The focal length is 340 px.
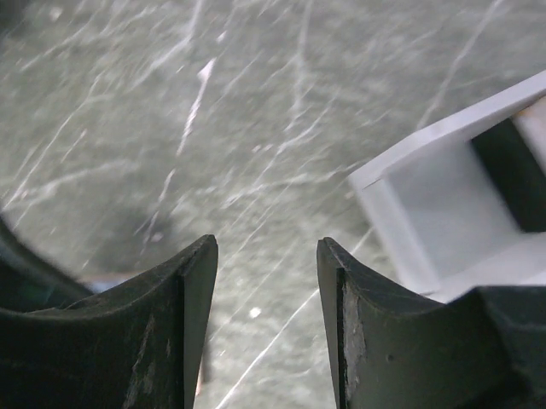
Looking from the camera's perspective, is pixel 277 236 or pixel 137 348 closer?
pixel 137 348

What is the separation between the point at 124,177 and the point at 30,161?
103 millimetres

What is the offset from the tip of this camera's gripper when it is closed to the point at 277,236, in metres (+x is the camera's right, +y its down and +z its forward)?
(0.002, 0.013, 0.147)

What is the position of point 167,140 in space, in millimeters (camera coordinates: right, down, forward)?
(-106, -59, 317)

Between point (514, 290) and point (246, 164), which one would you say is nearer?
point (514, 290)

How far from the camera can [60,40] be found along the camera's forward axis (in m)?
0.340

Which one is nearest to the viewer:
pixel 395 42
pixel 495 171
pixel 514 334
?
pixel 514 334

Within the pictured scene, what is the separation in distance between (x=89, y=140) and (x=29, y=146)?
0.210 feet

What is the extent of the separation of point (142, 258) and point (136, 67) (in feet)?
0.611

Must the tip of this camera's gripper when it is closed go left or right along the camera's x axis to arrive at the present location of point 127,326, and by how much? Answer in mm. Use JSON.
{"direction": "left", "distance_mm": 25}

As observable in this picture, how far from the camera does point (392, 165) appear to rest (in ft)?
0.774

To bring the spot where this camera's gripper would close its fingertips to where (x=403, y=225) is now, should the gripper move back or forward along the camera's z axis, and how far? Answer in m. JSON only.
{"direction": "forward", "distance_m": 0.094}

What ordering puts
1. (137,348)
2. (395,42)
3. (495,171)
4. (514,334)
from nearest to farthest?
(514,334) → (137,348) → (495,171) → (395,42)

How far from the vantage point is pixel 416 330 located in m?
0.047

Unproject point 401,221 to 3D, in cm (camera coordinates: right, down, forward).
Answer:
(8.9, 1.4, 24.3)

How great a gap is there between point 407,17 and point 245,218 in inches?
9.32

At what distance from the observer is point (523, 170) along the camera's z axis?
244mm

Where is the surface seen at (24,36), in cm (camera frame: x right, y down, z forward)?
(-26.5, -17.2, 34.5)

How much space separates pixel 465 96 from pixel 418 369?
0.306m

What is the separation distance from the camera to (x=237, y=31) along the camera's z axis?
321 mm

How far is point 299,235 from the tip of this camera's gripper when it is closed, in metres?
0.147

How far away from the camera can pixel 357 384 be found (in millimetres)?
78

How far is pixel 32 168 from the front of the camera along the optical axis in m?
0.328

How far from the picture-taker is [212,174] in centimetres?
30.8

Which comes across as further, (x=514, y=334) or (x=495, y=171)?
(x=495, y=171)

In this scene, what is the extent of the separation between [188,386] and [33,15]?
0.419 meters

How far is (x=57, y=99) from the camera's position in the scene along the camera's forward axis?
33.3 centimetres
